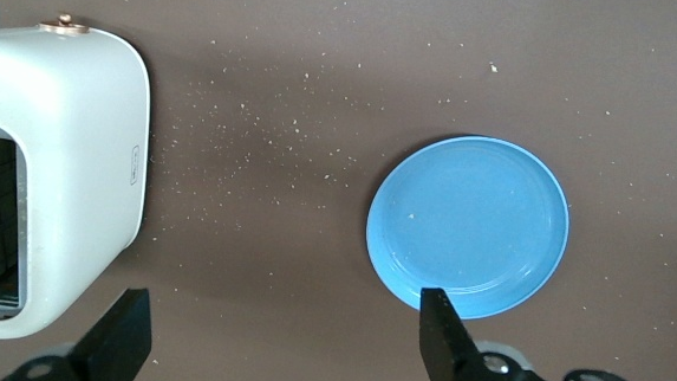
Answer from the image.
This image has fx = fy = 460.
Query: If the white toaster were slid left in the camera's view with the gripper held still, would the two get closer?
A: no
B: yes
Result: A: no
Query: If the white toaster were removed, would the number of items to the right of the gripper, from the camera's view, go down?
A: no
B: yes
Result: A: no
